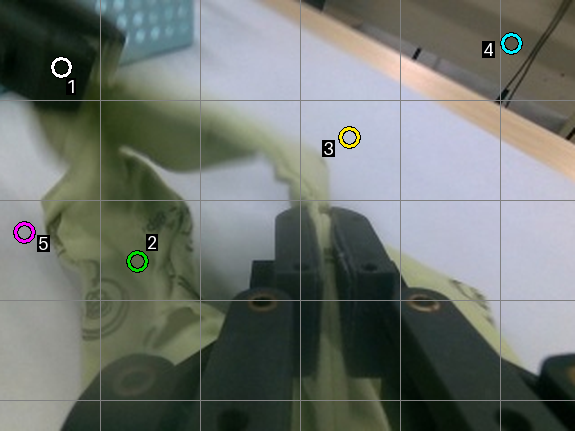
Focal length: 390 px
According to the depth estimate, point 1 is 0.09 meters from the camera.
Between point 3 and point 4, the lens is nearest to point 3.
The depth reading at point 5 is 0.22 meters.
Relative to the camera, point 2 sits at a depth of 0.19 meters.
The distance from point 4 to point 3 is 1.20 meters.
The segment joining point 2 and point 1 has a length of 0.11 meters.
